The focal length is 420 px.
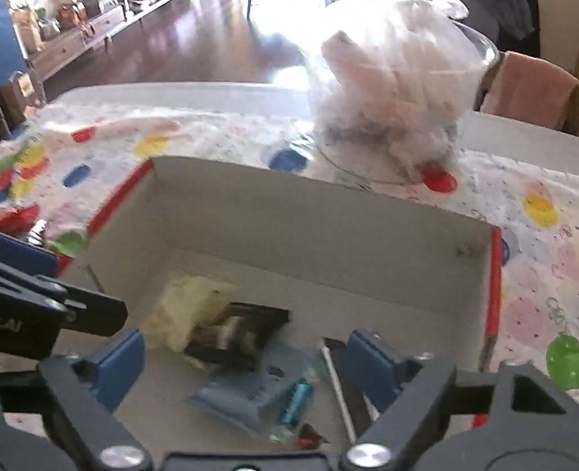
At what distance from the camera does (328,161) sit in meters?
0.494

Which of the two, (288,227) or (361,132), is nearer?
(288,227)

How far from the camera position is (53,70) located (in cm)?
234.2

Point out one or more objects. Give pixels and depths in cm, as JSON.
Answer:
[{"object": "black packet", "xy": [239, 334], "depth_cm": 28.5}, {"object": "blue packet", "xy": [250, 389], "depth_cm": 27.7}, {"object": "pale yellow snack packet", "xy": [183, 311], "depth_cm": 30.0}]

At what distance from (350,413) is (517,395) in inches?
8.02

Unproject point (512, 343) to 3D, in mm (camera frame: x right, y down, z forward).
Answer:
(191, 90, 313)

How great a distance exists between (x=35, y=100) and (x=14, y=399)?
8.730 ft

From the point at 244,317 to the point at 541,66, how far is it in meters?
0.702

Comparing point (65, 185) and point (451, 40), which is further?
point (65, 185)

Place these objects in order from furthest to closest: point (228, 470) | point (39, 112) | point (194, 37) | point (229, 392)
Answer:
1. point (194, 37)
2. point (39, 112)
3. point (229, 392)
4. point (228, 470)

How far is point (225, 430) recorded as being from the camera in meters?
0.274

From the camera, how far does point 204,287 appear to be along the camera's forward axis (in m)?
0.314

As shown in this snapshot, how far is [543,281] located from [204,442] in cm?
33.6

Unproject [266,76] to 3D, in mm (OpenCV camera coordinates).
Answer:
(-126, -975, 2460)

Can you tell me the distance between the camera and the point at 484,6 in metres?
1.449

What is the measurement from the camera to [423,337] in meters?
0.323

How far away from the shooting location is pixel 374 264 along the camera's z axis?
0.327m

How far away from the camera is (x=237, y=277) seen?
14.77 inches
